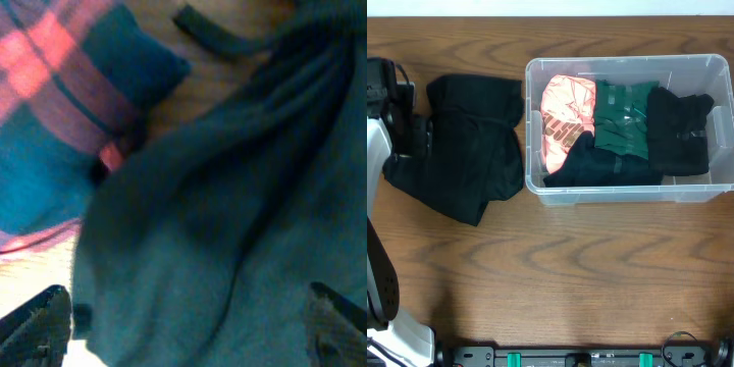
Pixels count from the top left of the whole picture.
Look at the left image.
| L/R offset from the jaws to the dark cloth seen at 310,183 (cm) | right by 4.7 |
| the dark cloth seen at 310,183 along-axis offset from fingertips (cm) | 3.4 |
